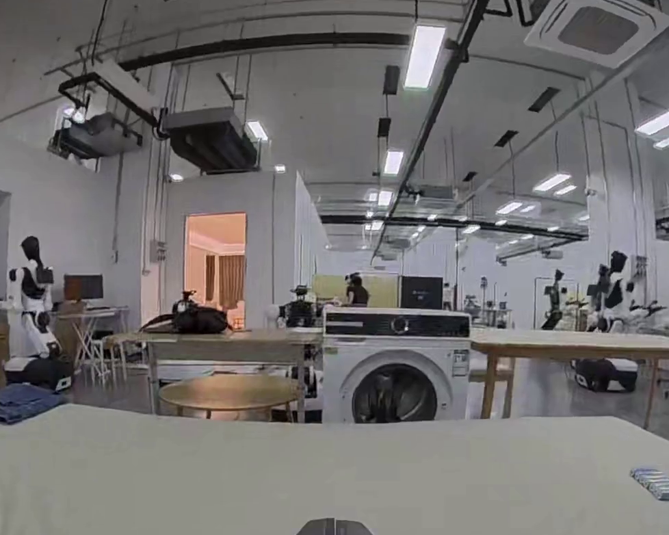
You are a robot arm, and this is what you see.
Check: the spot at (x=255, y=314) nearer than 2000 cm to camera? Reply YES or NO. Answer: YES.
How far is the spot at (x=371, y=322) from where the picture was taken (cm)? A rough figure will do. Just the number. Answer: 148
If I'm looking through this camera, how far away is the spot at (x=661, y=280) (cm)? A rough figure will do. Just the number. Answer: 501
